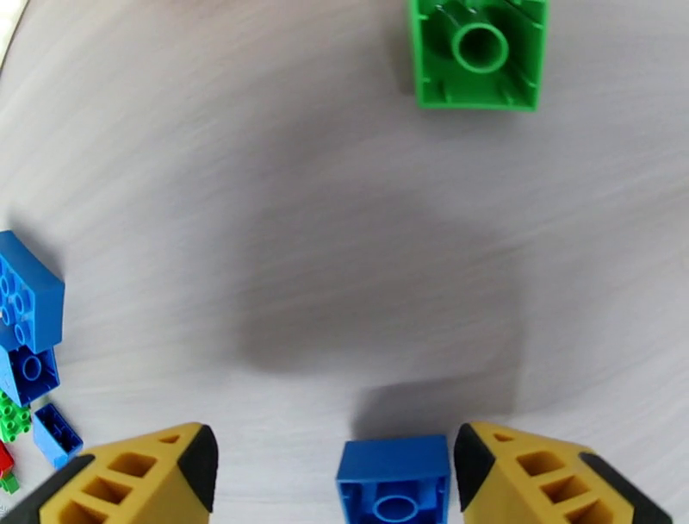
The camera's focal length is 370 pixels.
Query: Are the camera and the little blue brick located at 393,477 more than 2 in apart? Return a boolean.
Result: True
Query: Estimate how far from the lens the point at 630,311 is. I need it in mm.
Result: 83 mm, roughly.
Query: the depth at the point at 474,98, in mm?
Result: It's roughly 77 mm from the lens.
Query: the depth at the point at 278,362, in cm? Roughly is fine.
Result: Estimated at 11 cm.
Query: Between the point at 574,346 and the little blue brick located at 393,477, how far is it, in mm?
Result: Approximately 64 mm.
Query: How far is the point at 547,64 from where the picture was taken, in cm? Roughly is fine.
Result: The point at 547,64 sits about 8 cm away.
